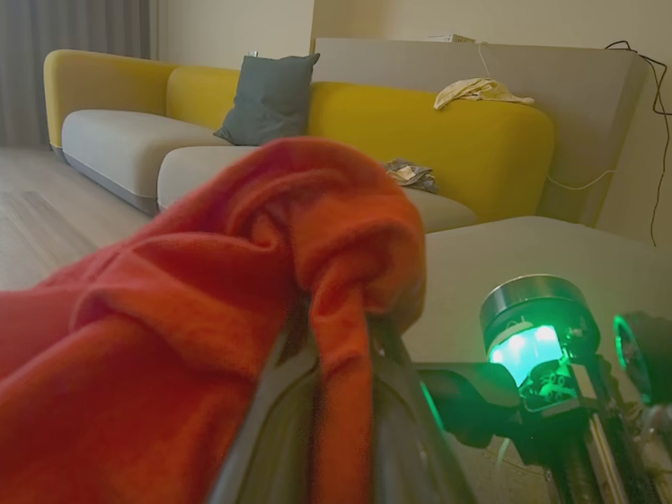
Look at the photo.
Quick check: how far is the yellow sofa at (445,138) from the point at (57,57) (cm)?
215 cm
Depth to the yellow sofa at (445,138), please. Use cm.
144 cm
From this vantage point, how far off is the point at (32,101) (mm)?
2913 mm
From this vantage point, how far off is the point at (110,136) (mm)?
1947 mm
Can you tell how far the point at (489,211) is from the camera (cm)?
136 cm
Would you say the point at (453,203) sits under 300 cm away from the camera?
yep
